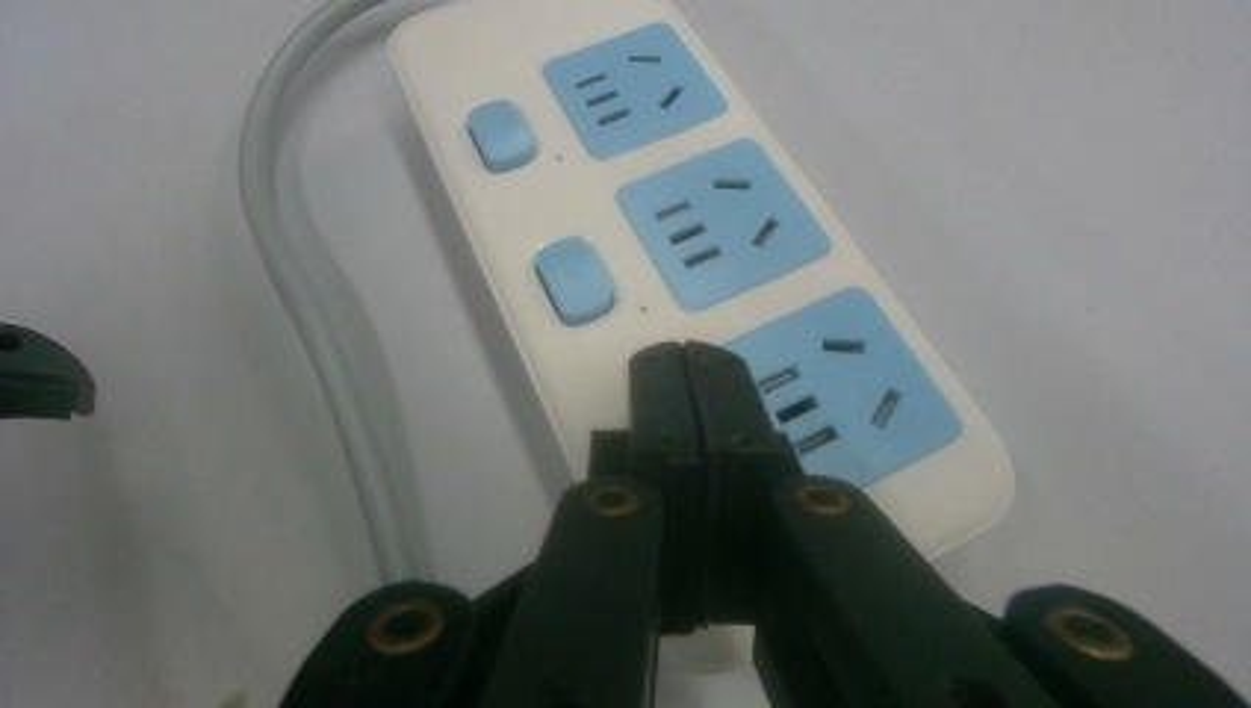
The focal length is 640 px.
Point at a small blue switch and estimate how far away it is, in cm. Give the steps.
Location: (497, 125)
Opposite edges: (475, 147), (527, 124)
Size in the image = sqrt((527 - 475)**2 + (147 - 124)**2) = 57 px
True size ~ 1.2 cm
Distance from the camera = focal length * true size / size in the image = 640 * 1.2 / 57 = 13.5 cm
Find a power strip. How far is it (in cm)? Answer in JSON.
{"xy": [653, 228], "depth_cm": 13.2}
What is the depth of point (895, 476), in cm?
11.1
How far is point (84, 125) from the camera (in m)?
0.186
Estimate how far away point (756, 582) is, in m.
0.077
